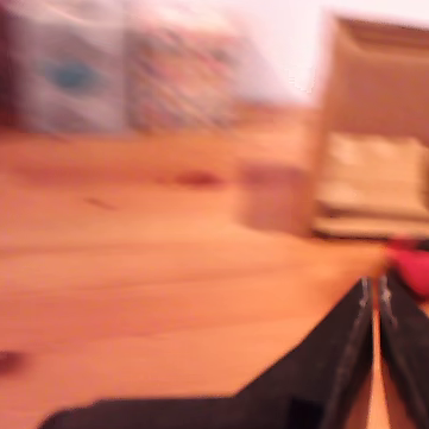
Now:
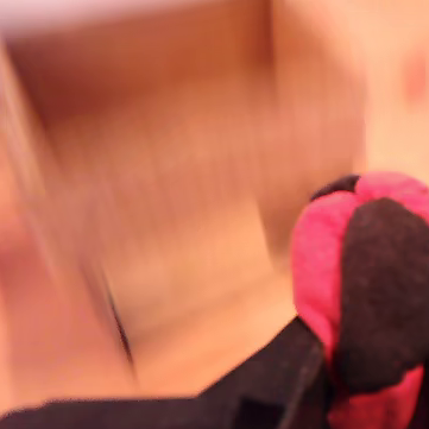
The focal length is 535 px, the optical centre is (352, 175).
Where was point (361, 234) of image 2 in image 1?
moved
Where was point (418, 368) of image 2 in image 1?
on the gripper
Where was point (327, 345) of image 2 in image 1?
on the gripper
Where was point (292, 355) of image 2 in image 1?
on the gripper
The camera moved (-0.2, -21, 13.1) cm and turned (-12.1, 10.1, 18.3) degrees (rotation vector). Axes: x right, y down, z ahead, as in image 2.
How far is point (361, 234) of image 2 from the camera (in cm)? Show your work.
Same point in image 1: it moved, so can't triangulate
Depth by eye ≈ 8.8 cm
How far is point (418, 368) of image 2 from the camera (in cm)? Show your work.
Same point in image 1: it moves with the camera, so can't triangulate
Depth by eye ≈ 9.1 cm
